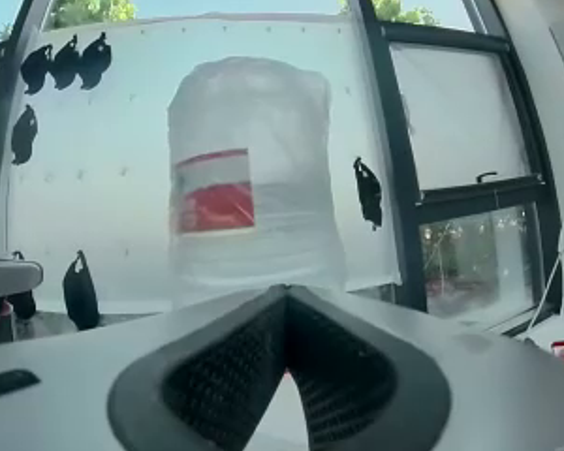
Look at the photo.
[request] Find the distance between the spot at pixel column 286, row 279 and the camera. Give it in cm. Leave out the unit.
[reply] 33.7
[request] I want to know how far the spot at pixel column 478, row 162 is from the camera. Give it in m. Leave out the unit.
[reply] 1.147
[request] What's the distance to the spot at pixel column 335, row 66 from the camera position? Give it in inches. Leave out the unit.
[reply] 43.5
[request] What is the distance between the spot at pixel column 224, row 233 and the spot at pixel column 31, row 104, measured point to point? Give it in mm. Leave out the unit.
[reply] 1338
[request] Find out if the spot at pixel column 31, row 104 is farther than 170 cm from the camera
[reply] No
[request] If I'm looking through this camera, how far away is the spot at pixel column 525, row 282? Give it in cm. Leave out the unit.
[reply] 126.8
